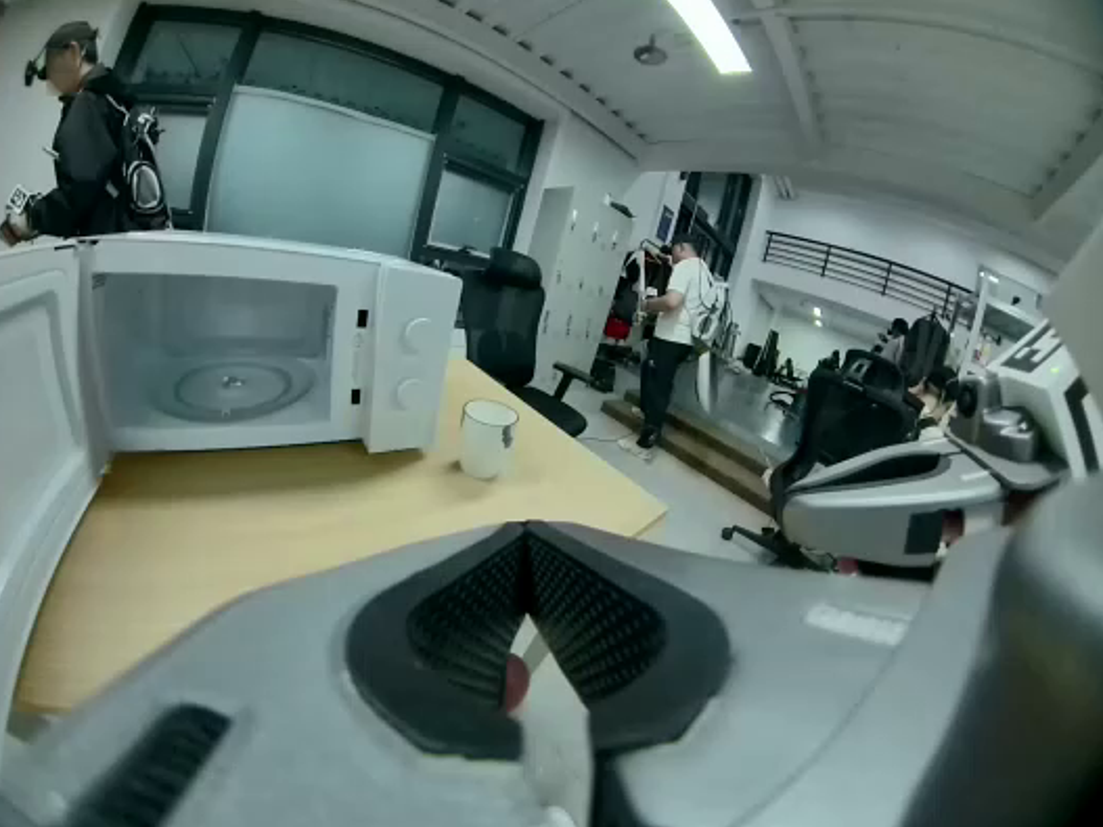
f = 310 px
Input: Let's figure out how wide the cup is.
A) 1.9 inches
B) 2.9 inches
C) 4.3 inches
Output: B
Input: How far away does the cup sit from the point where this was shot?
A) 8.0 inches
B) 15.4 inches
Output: B
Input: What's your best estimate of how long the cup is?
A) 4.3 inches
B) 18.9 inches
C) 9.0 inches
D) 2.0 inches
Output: A
